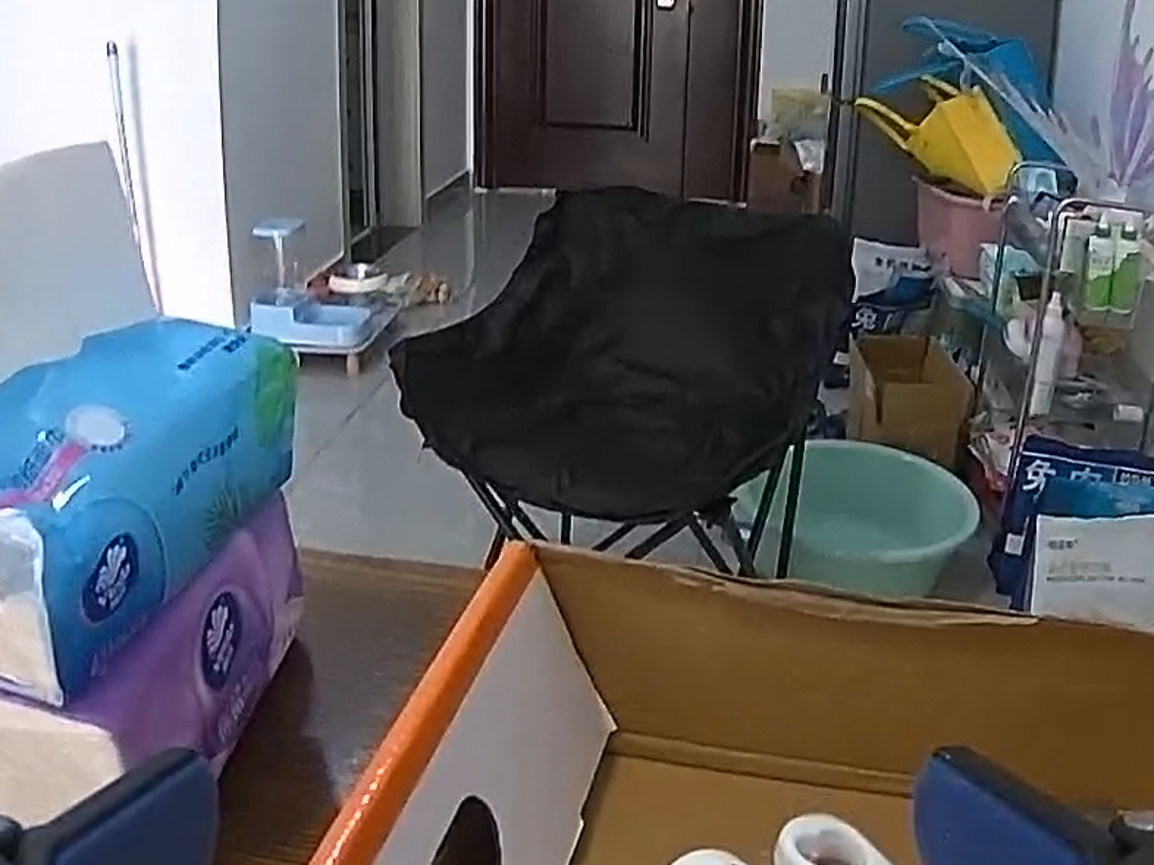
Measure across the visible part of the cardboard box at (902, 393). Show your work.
Real size ≈ 23.4 cm
Edges: (852, 379), (969, 412)
Size in the image = √((969 - 852)² + (412 - 379)²) = 122 px
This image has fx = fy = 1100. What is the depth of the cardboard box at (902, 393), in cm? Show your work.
Depth = focal length × real size / size in the image = 1100 × 23.4 / 122 = 211.0 cm
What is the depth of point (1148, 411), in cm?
173.1
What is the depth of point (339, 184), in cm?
321.6
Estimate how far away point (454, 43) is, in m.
4.05
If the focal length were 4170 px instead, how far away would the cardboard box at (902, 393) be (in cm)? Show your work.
Depth = focal length × real size / size in the image = 4170 × 23.4 / 122 = 799.8 cm
